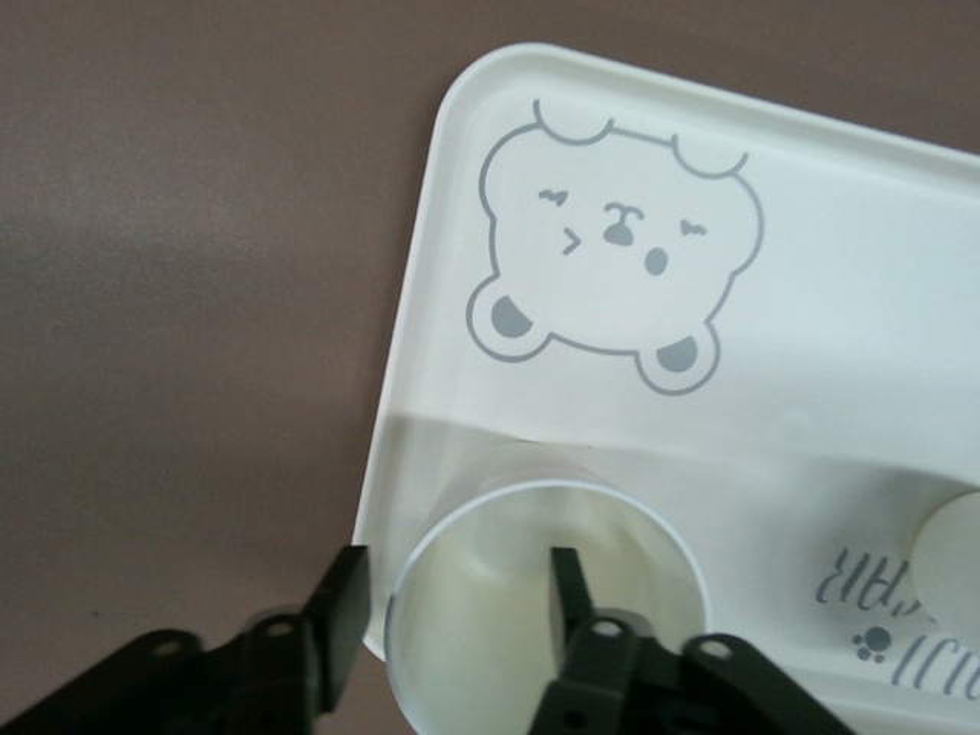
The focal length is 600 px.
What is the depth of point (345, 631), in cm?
13.7
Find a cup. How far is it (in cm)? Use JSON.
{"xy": [467, 636], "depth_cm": 16.7}
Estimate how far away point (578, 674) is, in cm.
9.7
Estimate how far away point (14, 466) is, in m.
0.208
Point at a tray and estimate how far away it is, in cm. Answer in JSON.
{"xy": [699, 290], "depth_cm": 21.1}
